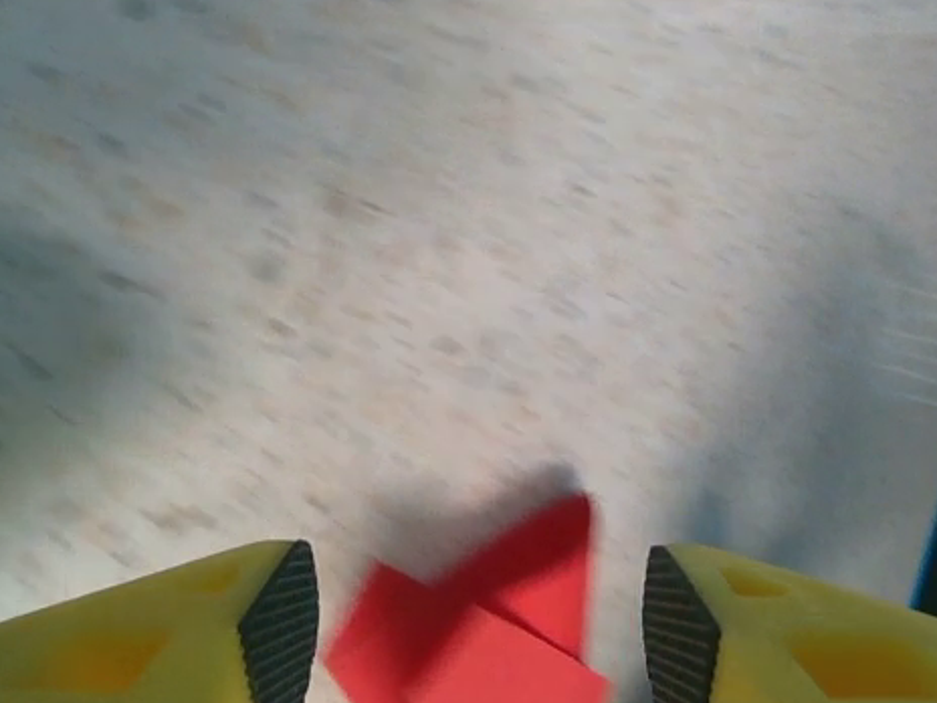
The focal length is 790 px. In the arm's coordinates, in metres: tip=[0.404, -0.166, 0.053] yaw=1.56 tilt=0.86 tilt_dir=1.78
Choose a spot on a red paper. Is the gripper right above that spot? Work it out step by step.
Red paper: pixel (435, 665)
Going straight down, the gripper lands at: (257, 451)
Offset right in the picture ~ 0.020 m
Offset up in the picture ~ -0.045 m
Picture right, in the arm's axes = (cos(yaw), sin(yaw)) = (cos(1.56), sin(1.56)) = (0.011, 1.000)
Picture up, in the arm's axes = (-sin(yaw), cos(yaw)) = (-1.000, 0.011)
Move = offset right * picture right + offset up * picture up = 0.020 * (0.011, 1.000) + (-0.045) * (-1.000, 0.011) = (0.045, 0.020) m
New position = tip + move = (0.404, -0.166) + (0.045, 0.020) = (0.449, -0.146) m
Length of the move = sqrt(0.045**2 + 0.020**2) = 0.049 m
Lined up (within 0.02 m)? 0.049 >= 0.02, so no
